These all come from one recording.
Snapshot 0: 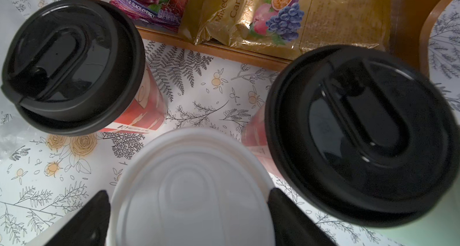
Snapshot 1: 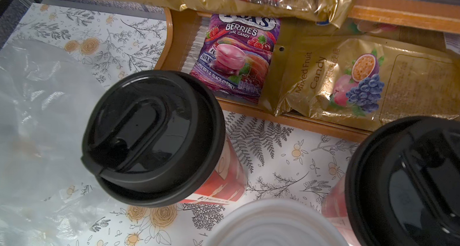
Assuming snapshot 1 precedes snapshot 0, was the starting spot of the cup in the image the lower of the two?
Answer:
yes
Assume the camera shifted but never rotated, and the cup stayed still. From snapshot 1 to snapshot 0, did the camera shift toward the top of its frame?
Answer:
no
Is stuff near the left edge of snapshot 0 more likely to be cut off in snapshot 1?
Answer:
no
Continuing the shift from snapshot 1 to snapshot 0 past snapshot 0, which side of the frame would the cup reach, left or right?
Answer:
left
